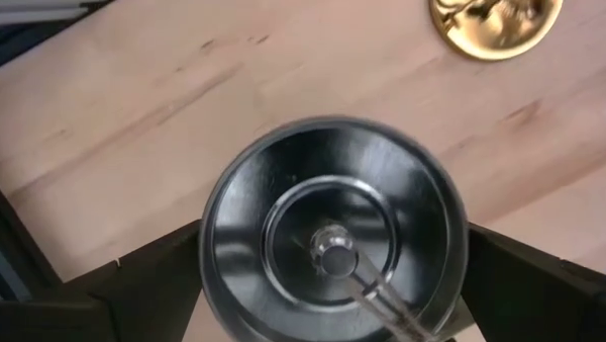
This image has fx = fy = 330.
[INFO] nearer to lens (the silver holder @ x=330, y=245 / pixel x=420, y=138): The silver holder @ x=330, y=245.
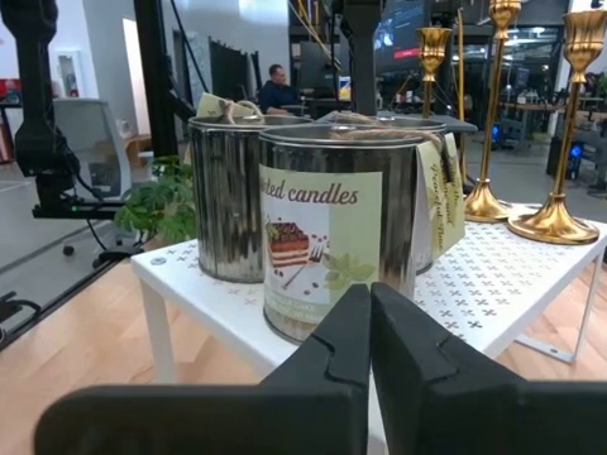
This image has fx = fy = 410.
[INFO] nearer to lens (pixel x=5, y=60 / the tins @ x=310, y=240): The tins @ x=310, y=240.
